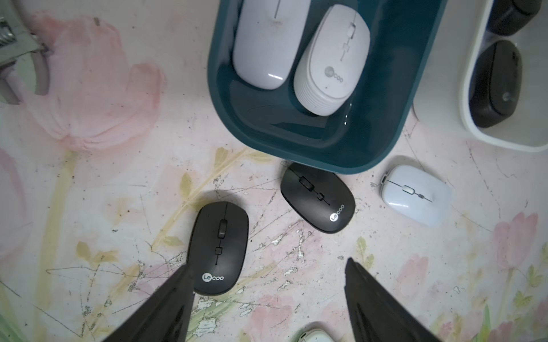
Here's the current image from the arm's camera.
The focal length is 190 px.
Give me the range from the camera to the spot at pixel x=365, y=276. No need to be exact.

0.08 metres.

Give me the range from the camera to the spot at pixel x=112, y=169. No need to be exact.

0.18 metres.

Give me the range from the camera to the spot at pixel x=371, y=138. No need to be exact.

0.18 metres.

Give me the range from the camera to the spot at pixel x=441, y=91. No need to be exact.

0.19 metres.

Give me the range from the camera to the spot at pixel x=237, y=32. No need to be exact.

0.17 metres.

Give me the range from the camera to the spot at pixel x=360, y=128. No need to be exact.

0.20 metres.

